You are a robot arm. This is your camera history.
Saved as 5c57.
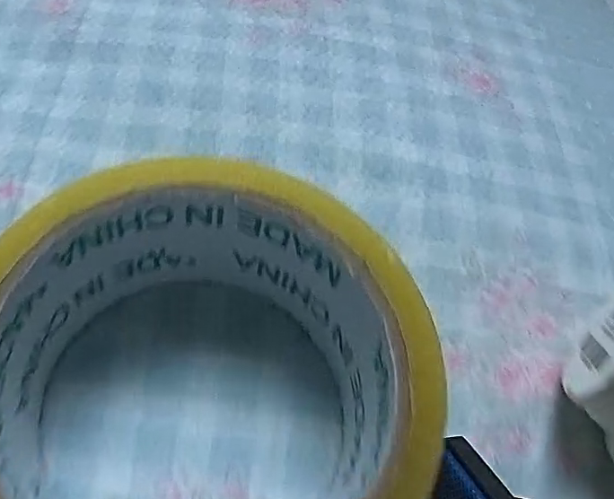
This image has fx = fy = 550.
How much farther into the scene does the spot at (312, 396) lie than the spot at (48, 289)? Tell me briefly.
Approximately 0.8 in.
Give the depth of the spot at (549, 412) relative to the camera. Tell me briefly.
Looks like 5.7 in.
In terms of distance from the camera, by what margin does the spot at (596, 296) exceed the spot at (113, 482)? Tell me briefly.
By about 2.1 in.
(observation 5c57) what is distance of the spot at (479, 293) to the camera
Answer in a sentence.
That's 6.2 in.
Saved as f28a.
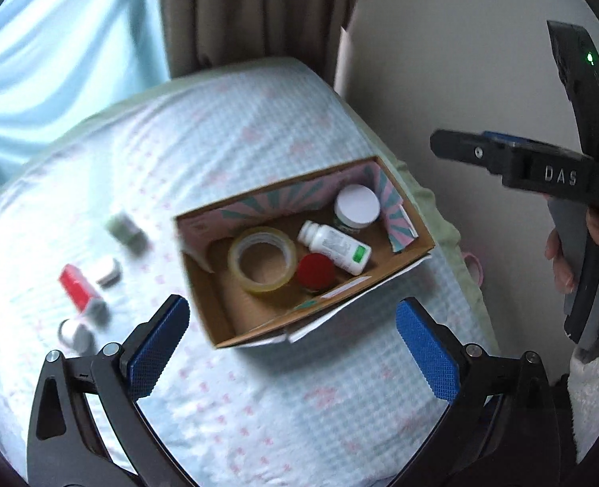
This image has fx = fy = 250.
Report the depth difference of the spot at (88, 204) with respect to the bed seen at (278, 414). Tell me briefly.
Roughly 3.0 in farther from the camera.
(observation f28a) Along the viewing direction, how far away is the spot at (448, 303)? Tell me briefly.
15.4 in or so.
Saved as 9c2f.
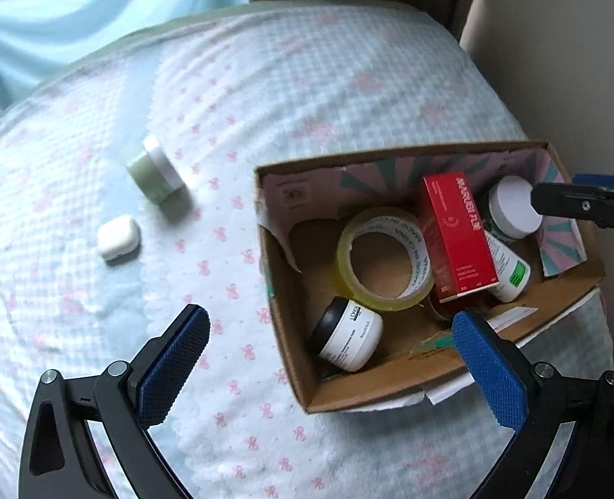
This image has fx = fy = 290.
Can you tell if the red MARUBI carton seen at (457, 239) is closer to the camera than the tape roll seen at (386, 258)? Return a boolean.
true
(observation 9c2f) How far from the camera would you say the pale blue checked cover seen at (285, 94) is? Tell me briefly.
About 13.8 in.
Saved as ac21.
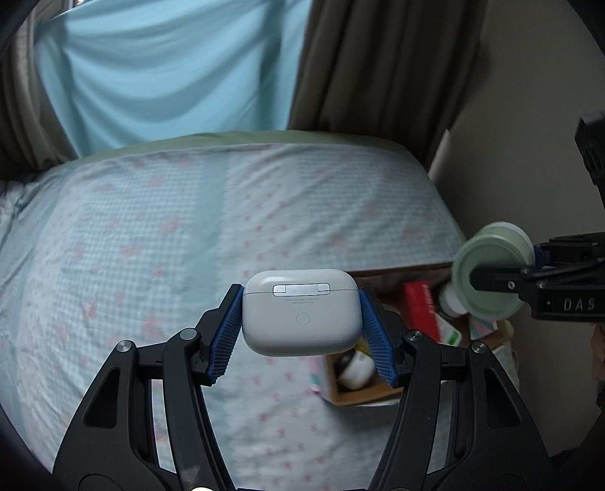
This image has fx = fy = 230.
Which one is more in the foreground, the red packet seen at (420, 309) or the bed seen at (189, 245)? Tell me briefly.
Closer: the red packet
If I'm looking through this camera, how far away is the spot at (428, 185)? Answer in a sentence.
I'd say 24.0 in.
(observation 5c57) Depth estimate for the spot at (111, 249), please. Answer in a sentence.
It's 4.7 in away.
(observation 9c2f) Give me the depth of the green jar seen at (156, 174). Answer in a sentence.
The camera is 10.5 in from the green jar seen at (156, 174).
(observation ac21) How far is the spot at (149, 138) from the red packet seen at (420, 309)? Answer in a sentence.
It's about 43.8 in.
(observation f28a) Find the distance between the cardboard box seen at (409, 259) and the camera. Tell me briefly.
About 12.0 in.
